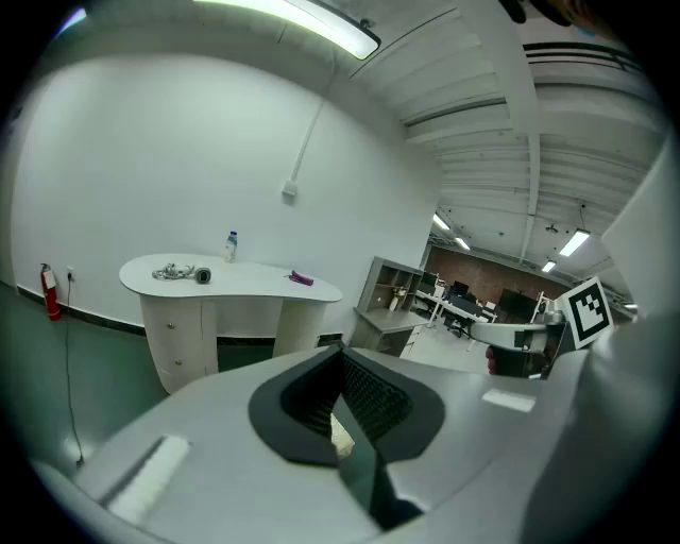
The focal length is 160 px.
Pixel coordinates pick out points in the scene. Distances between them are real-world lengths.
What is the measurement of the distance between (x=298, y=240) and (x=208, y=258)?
2.150 ft

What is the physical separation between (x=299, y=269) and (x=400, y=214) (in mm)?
1298

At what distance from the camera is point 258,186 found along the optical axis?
0.968 m

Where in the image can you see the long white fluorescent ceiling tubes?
[325, 30]

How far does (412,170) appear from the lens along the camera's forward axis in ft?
5.450

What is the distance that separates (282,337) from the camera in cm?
98.8

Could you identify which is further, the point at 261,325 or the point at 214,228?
the point at 261,325

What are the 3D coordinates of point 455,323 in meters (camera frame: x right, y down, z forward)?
(3.520, 1.627, 4.189)

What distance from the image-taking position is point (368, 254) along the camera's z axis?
1.667 m

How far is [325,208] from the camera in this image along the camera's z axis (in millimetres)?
1279

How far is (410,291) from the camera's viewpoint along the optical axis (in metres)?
2.156

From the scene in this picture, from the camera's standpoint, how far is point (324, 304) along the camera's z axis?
0.994 m

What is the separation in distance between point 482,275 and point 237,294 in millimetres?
6891

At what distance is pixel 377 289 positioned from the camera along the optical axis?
6.273ft

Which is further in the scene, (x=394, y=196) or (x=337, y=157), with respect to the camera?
(x=394, y=196)

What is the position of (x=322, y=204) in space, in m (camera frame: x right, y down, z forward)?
(-0.149, -0.543, 1.254)

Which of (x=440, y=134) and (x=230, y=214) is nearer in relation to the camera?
(x=230, y=214)

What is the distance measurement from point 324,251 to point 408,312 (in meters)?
1.566
